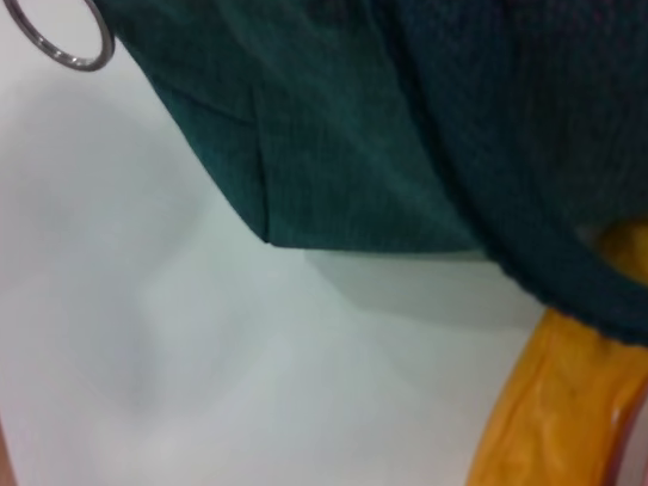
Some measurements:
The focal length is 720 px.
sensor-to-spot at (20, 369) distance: 30 centimeters
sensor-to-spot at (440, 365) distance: 25 centimeters
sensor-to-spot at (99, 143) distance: 34 centimeters
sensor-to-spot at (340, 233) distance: 24 centimeters
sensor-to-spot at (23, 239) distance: 33 centimeters
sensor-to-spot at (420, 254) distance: 27 centimeters
